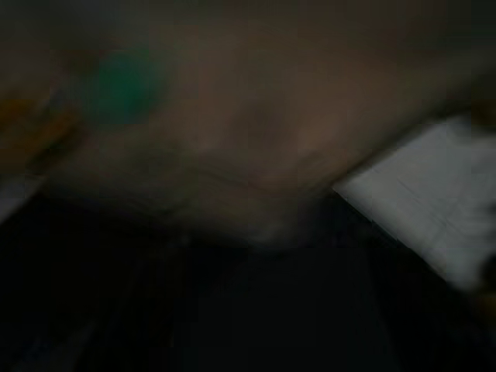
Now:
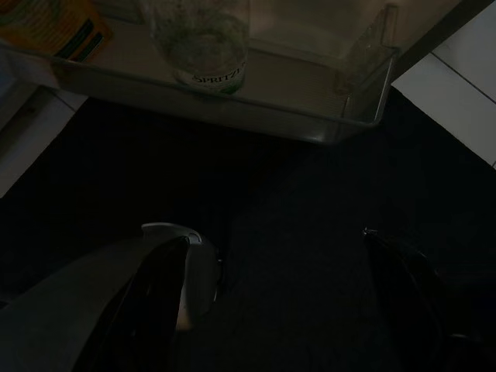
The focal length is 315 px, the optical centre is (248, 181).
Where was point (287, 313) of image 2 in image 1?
out of view
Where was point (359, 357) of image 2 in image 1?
out of view
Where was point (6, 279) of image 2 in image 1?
out of view
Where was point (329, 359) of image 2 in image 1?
out of view
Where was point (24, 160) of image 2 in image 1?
out of view
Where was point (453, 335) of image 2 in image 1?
on the gripper
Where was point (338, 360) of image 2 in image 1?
out of view
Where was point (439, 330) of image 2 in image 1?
on the gripper
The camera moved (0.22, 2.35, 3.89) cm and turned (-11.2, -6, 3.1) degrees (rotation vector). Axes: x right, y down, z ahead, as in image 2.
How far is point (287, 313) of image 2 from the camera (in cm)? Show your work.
In image 1: out of view, so can't triangulate
Depth by eye ≈ 57.0 cm
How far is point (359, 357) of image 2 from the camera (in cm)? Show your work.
In image 1: out of view, so can't triangulate
Depth by eye ≈ 56.9 cm
